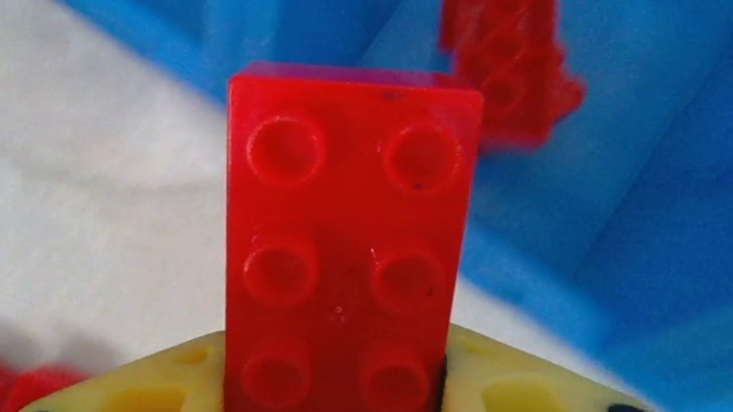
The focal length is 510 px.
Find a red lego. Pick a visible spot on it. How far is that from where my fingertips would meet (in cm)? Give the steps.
Where the fingertips would meet: pixel (326, 356), depth ≈ 9.3 cm
Red lego: pixel (351, 254), depth ≈ 6.9 cm
Ahead = object depth − fingertip depth = 6.9 − 9.3 = -2.4 cm
Right of the fingertips ≈ 0.3 cm
Down from the fingertips ≈ -2.3 cm
Distance = √(ahead² + right² + down²) = √((-2.4)² + 0.3² + (-2.3)²) = 3.3 cm
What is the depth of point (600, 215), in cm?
20.6
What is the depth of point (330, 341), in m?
0.072
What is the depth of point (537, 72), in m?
0.168
